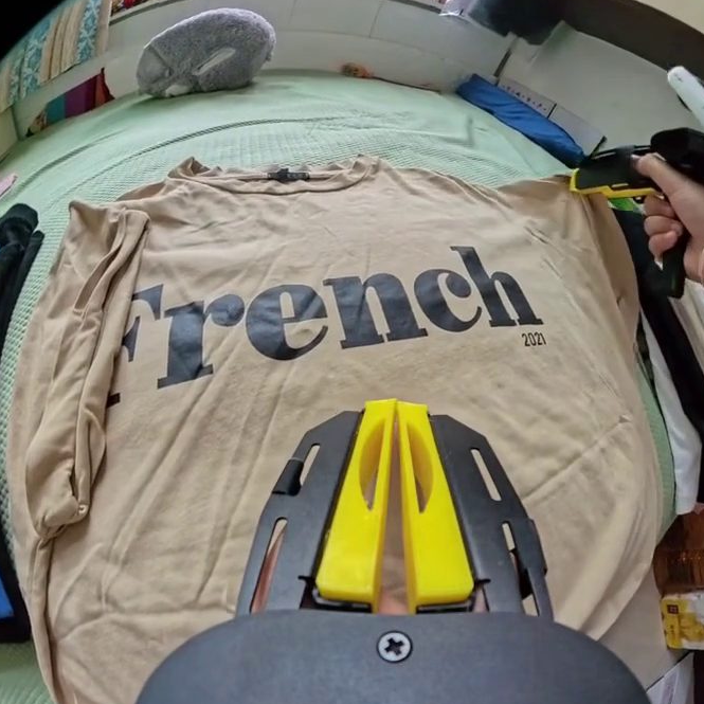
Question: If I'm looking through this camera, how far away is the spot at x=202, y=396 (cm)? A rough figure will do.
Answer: 19 centimeters

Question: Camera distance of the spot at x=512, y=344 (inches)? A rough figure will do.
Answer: 10 inches

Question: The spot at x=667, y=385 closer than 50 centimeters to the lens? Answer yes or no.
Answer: yes

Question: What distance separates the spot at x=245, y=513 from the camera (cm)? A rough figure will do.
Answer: 15 centimeters

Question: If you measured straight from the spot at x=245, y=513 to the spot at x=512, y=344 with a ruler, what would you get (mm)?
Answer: 248 millimeters

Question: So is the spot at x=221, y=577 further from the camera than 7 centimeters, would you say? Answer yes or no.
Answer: yes

